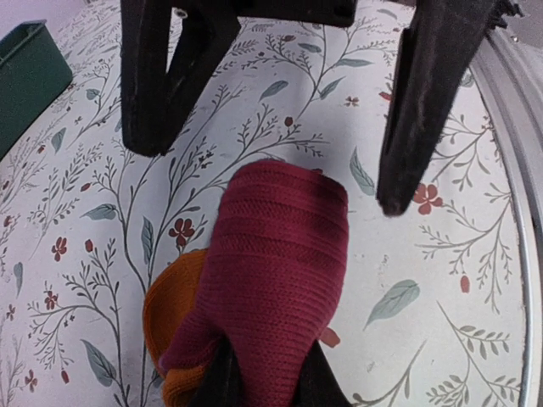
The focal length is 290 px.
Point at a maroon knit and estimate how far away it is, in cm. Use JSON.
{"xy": [268, 294], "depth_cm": 7.7}
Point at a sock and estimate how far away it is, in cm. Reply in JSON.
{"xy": [170, 297], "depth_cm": 12.1}
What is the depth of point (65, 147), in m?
0.208
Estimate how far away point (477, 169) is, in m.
0.139
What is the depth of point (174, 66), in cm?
9.2
